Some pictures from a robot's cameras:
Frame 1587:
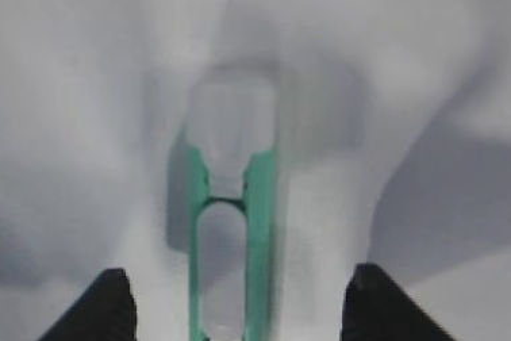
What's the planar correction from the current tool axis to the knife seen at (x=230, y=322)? 0.0 cm to the left; 1.0 cm down
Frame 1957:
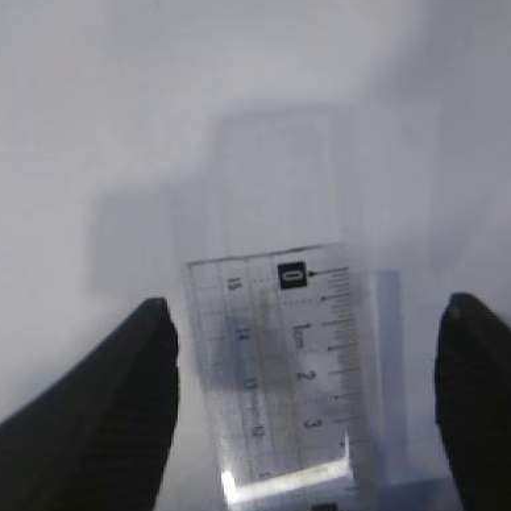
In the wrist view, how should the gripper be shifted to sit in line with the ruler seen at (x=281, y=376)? 0.4 cm to the left; 1.2 cm down
